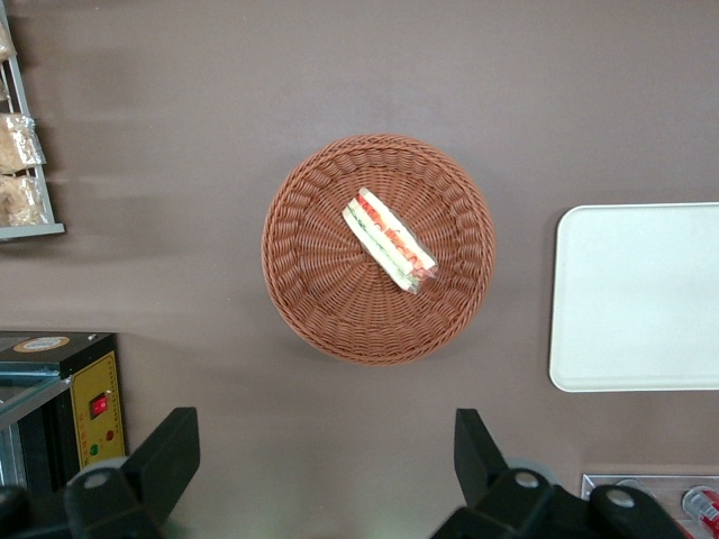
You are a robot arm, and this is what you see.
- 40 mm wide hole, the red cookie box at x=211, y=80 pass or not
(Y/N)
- No red cookie box in view, so I can't say.
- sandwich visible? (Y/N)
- Y.
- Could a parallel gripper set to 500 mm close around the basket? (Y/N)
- Y.
